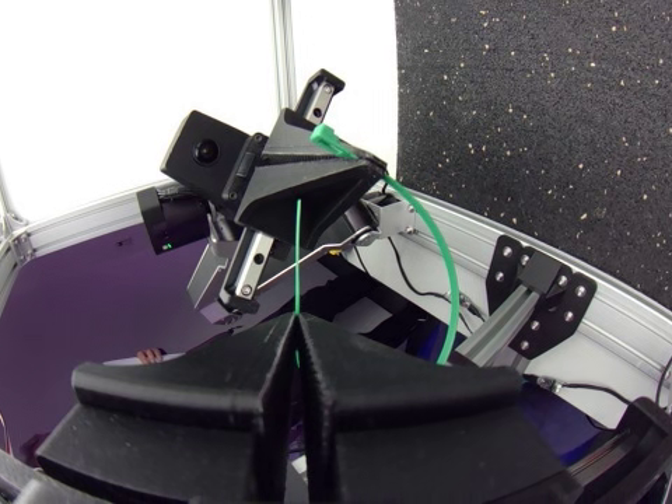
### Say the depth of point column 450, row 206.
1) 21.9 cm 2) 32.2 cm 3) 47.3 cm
3

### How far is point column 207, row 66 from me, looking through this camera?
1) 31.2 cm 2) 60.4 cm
2

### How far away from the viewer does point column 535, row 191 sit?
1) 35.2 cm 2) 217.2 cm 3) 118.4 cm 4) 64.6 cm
1

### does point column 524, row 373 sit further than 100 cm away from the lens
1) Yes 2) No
2

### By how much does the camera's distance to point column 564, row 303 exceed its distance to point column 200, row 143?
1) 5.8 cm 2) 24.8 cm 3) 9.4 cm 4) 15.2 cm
4

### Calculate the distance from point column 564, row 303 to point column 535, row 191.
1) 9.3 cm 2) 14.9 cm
2

